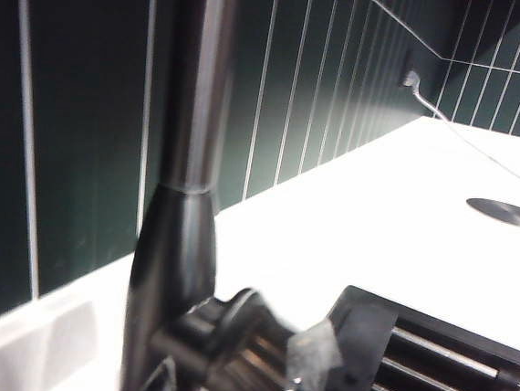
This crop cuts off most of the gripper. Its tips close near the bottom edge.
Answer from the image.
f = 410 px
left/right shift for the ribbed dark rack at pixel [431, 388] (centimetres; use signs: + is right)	14.9
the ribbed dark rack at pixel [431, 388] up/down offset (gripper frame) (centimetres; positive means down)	22.3
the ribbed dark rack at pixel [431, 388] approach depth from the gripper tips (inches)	7.2
